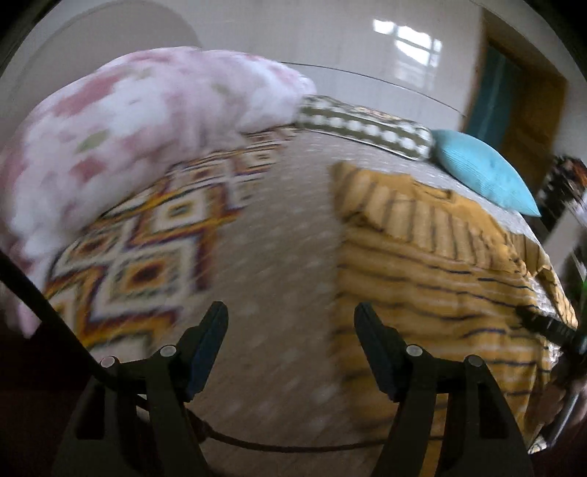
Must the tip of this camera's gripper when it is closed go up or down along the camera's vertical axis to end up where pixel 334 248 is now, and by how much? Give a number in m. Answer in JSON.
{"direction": "up", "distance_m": 0.032}

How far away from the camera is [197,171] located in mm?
400

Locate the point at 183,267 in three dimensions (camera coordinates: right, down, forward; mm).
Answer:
(-126, 25, 239)

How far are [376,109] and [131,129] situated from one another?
212.7 cm

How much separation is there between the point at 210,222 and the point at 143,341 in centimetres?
18.4

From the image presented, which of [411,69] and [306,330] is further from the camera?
[411,69]

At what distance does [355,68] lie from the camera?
151.6 cm

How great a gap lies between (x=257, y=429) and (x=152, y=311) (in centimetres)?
14.8

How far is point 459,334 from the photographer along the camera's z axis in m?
0.180

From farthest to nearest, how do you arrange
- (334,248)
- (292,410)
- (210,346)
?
(334,248), (292,410), (210,346)

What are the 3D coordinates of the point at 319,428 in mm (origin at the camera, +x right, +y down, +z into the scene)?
(21, 138, 130)

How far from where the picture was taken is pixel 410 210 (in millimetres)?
357

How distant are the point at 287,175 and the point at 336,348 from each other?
0.314m

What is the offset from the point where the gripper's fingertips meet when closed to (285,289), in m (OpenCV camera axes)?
(-0.007, 0.010, 0.099)

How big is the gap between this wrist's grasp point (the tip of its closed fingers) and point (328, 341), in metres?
0.085

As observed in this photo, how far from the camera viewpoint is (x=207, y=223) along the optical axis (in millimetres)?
296

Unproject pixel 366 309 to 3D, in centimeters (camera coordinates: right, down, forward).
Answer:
(3.5, 3.0, 9.9)

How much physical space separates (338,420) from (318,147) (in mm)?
548

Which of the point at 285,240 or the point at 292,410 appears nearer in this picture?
the point at 292,410

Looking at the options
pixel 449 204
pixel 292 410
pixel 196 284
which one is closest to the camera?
pixel 292 410

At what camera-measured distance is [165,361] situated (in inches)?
2.52

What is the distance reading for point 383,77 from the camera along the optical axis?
150.2 centimetres

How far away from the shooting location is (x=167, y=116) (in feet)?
0.980

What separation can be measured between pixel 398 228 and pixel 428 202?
0.470ft

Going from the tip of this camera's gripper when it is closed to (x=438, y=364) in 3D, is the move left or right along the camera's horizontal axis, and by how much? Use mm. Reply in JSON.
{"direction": "right", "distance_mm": 56}

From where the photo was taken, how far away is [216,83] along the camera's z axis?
1.084ft

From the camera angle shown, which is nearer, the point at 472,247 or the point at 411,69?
the point at 472,247
